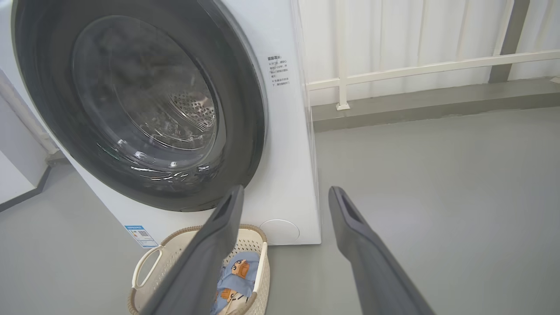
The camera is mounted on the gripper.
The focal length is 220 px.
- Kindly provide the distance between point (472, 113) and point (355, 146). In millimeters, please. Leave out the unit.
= 648
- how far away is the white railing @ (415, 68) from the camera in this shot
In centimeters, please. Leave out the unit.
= 112.2
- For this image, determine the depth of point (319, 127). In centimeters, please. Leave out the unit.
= 124.0
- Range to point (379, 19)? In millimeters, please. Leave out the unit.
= 1074
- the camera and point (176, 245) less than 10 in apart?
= no
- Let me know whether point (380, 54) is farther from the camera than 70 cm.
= yes
